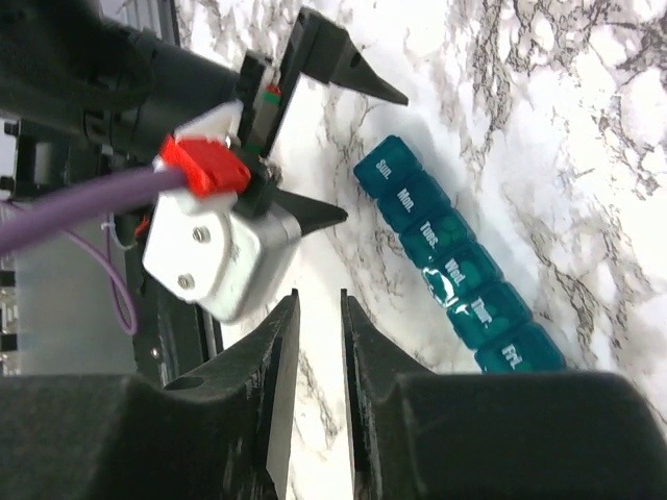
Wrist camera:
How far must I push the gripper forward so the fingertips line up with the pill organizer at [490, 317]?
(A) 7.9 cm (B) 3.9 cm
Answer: (B) 3.9 cm
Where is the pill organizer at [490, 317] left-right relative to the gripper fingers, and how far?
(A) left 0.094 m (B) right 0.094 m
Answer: (B) right 0.094 m
